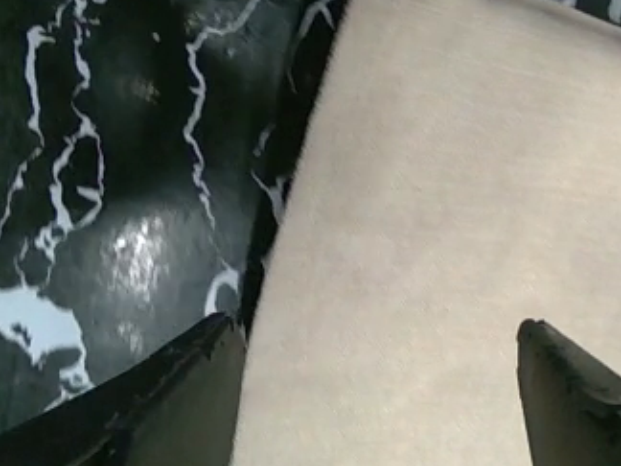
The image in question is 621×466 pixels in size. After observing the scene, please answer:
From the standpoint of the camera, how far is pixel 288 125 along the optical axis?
0.627ft

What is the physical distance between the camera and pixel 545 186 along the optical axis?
214 millimetres

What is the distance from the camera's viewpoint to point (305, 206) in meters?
0.190

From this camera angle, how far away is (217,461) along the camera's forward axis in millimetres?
130

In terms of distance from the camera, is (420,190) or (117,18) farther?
(420,190)

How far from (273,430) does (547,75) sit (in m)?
0.126

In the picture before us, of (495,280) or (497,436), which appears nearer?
(495,280)

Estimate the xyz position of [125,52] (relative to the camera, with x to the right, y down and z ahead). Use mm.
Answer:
(-41, -40, 172)

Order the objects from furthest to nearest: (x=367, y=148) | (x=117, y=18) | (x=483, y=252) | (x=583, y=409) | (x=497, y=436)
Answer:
(x=497, y=436) → (x=483, y=252) → (x=367, y=148) → (x=117, y=18) → (x=583, y=409)

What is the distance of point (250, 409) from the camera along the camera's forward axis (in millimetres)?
209

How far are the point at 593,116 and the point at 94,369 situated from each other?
0.153m

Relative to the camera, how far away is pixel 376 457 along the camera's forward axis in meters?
0.236

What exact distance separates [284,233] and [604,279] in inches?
4.53

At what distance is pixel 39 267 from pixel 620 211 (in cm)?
16.7

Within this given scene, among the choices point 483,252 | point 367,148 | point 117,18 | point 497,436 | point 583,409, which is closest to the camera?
point 583,409

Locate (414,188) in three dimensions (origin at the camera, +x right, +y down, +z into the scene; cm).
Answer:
(2.8, -1.2, 20.0)

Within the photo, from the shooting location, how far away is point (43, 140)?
6.83 inches

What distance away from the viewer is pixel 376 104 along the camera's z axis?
0.614 feet

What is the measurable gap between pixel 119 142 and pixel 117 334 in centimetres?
5.0

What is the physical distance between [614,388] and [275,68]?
0.116 m

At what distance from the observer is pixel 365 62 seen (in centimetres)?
18.2

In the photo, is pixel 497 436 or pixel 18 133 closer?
pixel 18 133

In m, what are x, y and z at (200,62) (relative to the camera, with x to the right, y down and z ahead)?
(-0.025, -0.040, 0.178)
